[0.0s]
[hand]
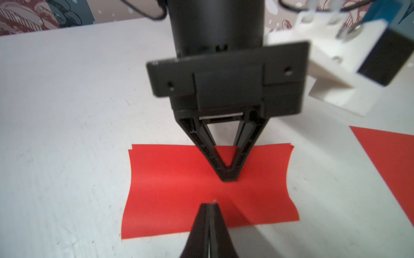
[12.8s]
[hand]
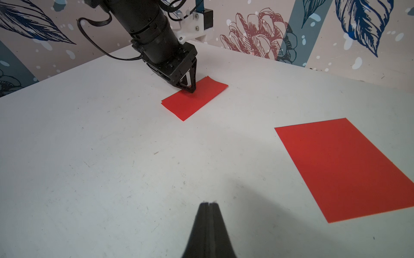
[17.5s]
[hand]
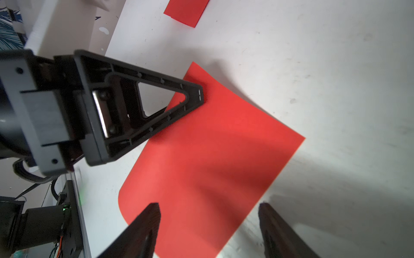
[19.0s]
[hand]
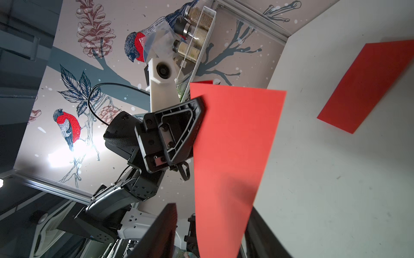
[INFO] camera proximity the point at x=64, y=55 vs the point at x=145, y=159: The point at x=145, y=159
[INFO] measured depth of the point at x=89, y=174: 71.2 cm
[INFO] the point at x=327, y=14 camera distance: 43.4 cm
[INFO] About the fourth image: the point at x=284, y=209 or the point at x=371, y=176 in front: The point at x=371, y=176
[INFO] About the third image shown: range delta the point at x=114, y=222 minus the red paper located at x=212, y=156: 8.6 cm
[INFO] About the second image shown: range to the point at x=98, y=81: 38.8 cm
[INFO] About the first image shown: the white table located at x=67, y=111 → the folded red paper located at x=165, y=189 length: 16.9 cm
